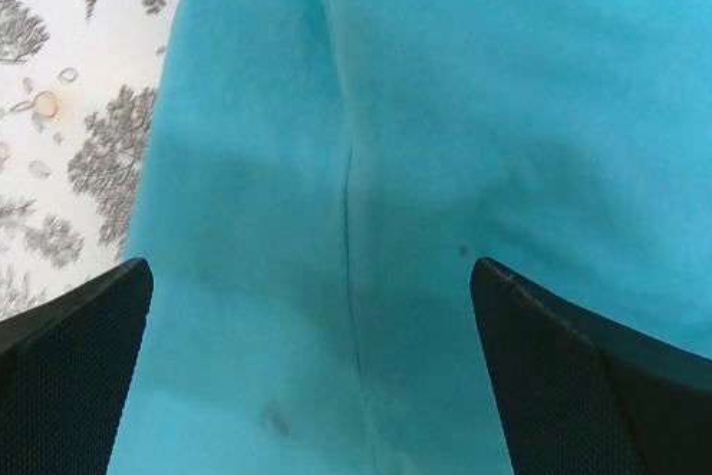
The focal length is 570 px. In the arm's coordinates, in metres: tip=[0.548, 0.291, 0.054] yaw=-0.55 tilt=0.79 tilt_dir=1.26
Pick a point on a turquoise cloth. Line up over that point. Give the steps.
Turquoise cloth: pixel (447, 56)
Where the gripper would land: (331, 250)
Offset right in the picture ≈ 0.034 m
Offset up in the picture ≈ 0.057 m
Picture right, in the arm's axes = (cos(yaw), sin(yaw)) = (cos(-0.55), sin(-0.55)) = (0.853, -0.523)
Picture up, in the arm's axes = (-sin(yaw), cos(yaw)) = (0.523, 0.853)
Move = offset right × picture right + offset up × picture up = 0.034 × (0.853, -0.523) + 0.057 × (0.523, 0.853) = (0.059, 0.031) m
New position = tip + move = (0.548, 0.291) + (0.059, 0.031) = (0.607, 0.322) m
Distance to move = √(0.059² + 0.031²) = 0.067 m
Lined up before the move (within 0.02 m)? 0.067 ≥ 0.02, so no
